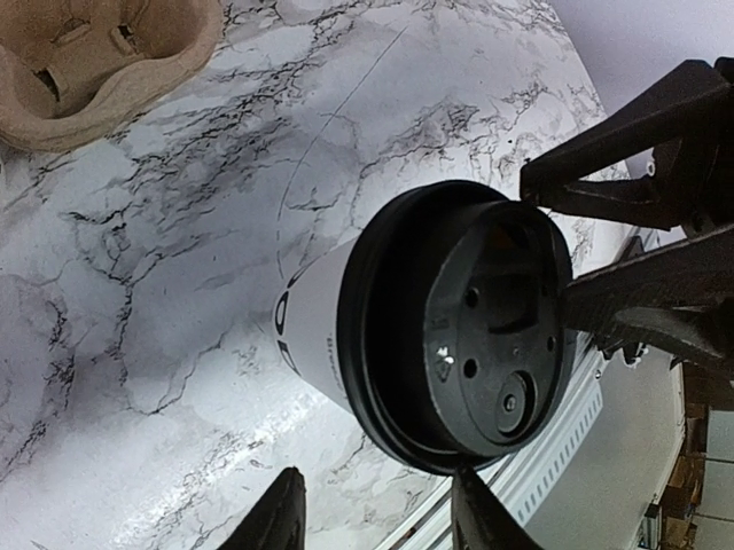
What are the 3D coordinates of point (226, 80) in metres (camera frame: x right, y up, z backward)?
(-0.080, 0.109, -0.179)

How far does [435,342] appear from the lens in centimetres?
8.1

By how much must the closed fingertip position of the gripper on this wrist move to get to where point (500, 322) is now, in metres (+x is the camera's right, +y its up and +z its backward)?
(0.032, 0.043, -0.005)

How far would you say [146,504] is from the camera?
143mm

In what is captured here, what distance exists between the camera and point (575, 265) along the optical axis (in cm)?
34.3

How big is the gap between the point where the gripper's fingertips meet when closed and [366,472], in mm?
129

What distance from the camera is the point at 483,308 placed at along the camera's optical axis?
0.307 feet

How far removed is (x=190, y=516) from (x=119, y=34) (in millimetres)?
239

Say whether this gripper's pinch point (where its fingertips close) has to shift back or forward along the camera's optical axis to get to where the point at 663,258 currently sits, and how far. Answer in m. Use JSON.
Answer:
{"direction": "back", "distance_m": 0.021}

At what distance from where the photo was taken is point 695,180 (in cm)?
10.2

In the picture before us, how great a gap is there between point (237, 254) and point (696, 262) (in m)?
0.18

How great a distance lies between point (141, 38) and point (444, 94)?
209 mm

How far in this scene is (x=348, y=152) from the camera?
21.7 cm

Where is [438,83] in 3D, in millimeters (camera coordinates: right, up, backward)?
(48, 150, -263)

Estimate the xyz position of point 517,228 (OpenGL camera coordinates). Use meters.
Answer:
(0.041, 0.015, -0.105)

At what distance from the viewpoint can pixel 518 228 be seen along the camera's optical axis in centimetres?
10.5

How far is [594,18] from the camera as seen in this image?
41.4 cm

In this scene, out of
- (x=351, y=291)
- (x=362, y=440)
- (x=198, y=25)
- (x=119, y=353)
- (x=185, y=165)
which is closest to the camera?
(x=351, y=291)

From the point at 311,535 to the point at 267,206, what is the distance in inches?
7.21

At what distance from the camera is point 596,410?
1.194 ft

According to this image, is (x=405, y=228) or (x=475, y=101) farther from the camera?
(x=475, y=101)

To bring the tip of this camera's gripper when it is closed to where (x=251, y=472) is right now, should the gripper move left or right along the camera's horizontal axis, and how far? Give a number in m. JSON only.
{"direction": "left", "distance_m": 0.063}

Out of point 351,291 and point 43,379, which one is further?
point 43,379

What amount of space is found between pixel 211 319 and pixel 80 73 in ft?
0.45

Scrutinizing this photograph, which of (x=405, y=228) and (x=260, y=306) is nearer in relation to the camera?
(x=405, y=228)

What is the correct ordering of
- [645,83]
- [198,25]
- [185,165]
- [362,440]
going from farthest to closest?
1. [645,83]
2. [362,440]
3. [185,165]
4. [198,25]

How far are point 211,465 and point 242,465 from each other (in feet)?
0.05
